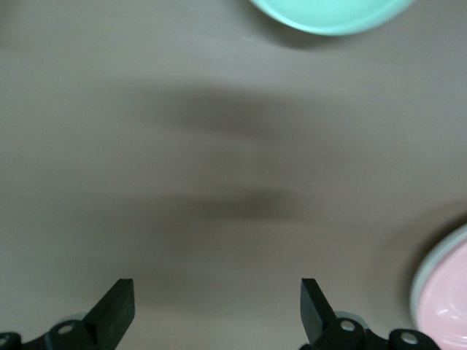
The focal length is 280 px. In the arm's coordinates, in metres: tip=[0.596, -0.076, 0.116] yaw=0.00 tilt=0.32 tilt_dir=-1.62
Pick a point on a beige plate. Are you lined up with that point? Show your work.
Beige plate: at (422, 280)
Where the gripper would land: (226, 192)
Gap right in the picture ~ 0.199 m
Gap up in the picture ~ -0.093 m
Picture right, in the arm's axes = (cos(yaw), sin(yaw)) = (cos(0.00), sin(0.00)) = (1.000, 0.000)
Picture up, in the arm's axes = (-sin(yaw), cos(yaw)) = (0.000, 1.000)
Move = gap right * picture right + gap up * picture up = 0.199 * (1.000, 0.000) + (-0.093) * (0.000, 1.000) = (0.199, -0.093) m
Target = tip + move = (0.596, -0.076) + (0.199, -0.093) = (0.795, -0.169) m
Length of the move = sqrt(0.199**2 + (-0.093)**2) = 0.220 m
Lined up (within 0.02 m)? 0.220 >= 0.02, so no
